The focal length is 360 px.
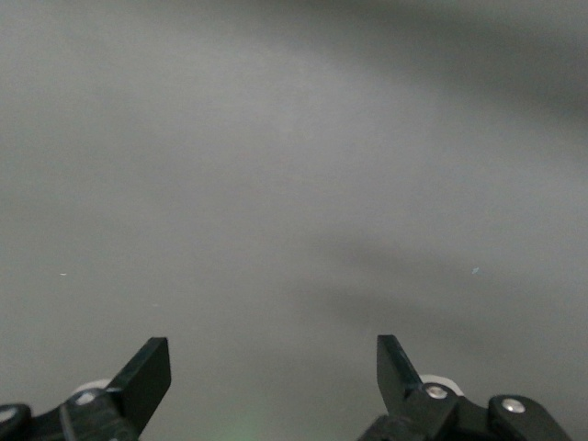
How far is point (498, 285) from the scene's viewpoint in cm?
56.0

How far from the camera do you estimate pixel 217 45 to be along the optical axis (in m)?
0.544

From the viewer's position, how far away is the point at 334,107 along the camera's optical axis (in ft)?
1.770

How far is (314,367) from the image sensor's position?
2.071 ft

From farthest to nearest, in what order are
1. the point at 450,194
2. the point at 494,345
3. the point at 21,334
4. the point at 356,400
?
the point at 21,334 → the point at 356,400 → the point at 494,345 → the point at 450,194

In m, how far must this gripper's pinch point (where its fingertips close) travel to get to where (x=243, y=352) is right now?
0.517

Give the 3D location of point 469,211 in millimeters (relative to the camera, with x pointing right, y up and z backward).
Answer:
(266, 19, -544)

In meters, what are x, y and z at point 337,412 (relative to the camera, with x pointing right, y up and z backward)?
(0.074, -0.341, -0.643)

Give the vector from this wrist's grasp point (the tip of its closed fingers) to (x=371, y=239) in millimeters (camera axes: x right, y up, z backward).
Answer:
(130, 38, -408)

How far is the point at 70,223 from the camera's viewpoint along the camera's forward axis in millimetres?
639

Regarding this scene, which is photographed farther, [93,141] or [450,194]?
[93,141]

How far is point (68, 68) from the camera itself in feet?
1.910

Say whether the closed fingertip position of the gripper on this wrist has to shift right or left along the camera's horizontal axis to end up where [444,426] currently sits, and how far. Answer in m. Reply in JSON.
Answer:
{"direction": "right", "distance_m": 0.049}

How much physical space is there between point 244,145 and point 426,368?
48.3 cm

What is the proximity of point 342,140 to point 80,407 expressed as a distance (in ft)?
1.643

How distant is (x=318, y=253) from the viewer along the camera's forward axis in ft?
1.931

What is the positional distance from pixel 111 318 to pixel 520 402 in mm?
715

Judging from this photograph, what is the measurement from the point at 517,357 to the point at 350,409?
0.296 metres

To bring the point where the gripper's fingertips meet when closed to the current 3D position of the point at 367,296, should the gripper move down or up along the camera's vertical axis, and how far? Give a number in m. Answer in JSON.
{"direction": "down", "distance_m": 0.057}

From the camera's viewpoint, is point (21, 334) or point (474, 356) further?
point (21, 334)

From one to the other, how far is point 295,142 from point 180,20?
0.844 ft

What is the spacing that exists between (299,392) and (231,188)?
1.269ft

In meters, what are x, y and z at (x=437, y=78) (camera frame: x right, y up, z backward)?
(0.204, 0.212, -0.513)

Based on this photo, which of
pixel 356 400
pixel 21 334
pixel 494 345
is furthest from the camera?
pixel 21 334

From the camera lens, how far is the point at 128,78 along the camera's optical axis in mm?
573

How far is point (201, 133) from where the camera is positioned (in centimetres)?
57.5
